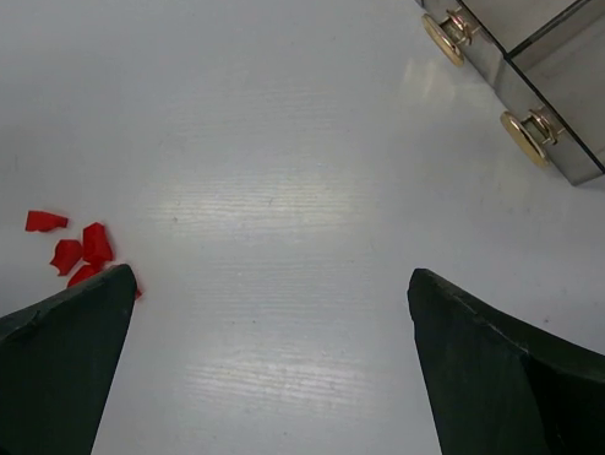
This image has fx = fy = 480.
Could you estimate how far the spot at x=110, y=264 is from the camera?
Approx. 0.406 m
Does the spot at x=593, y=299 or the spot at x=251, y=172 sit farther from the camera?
The spot at x=251, y=172
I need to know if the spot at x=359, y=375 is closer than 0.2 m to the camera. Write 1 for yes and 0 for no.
0
